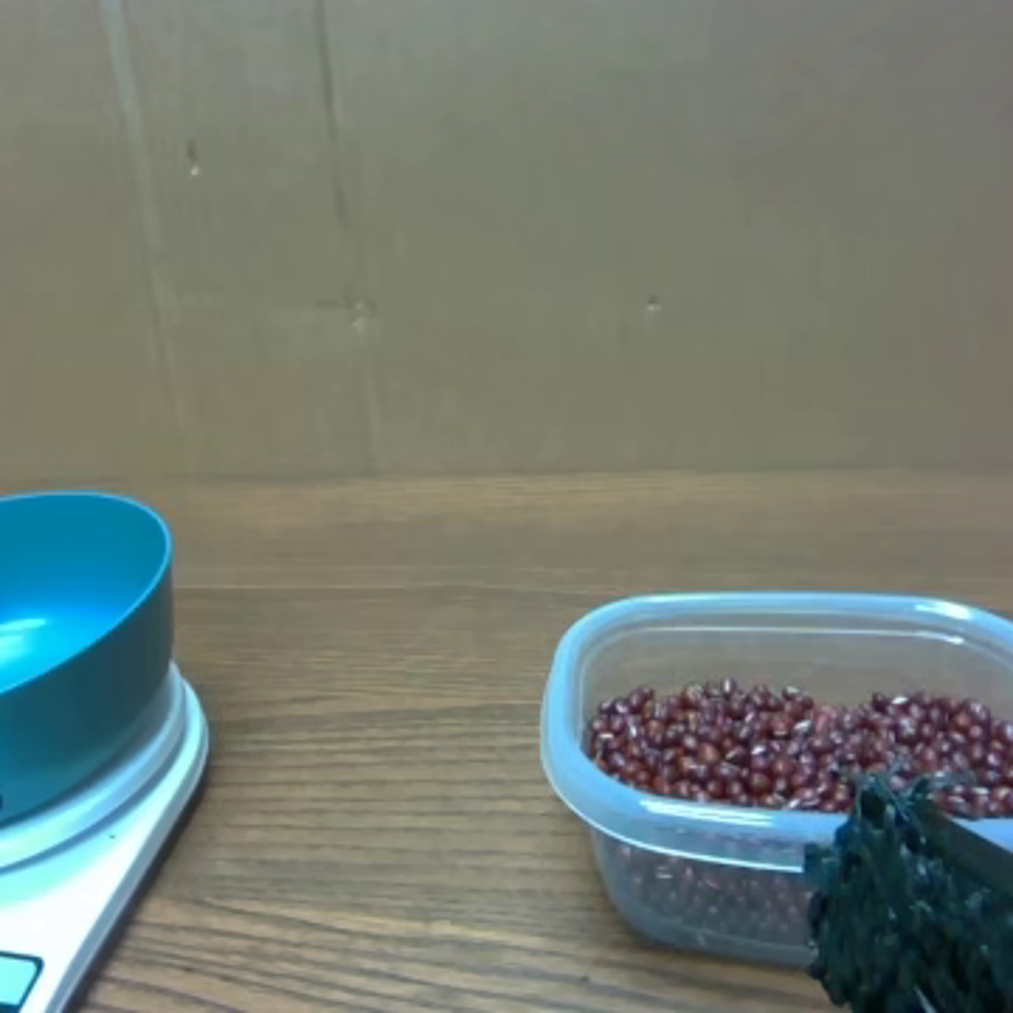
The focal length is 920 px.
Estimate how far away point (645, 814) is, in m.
0.246
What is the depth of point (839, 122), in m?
0.505
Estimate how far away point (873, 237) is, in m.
0.525
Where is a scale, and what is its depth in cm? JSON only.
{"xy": [32, 910], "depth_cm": 30.3}
